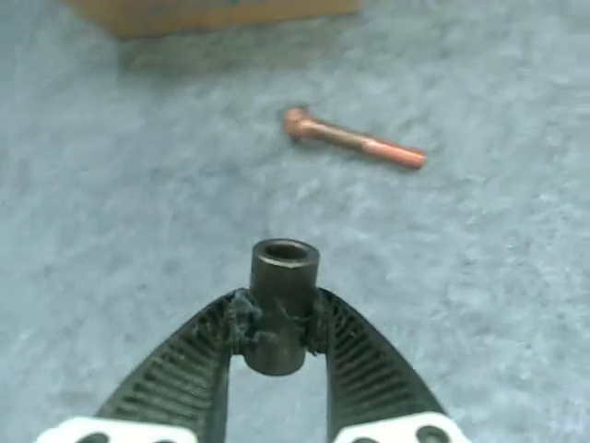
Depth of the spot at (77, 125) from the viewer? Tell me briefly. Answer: Approximately 25.9 cm.
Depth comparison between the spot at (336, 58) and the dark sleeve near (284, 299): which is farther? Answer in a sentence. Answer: It would be the spot at (336, 58).
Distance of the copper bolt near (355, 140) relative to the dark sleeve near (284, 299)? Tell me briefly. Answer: Around 12.8 cm.
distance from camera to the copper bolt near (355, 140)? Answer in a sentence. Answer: I'd say 21.5 cm.
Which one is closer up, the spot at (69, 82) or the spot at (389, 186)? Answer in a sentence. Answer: The spot at (389, 186) is the nearer one.
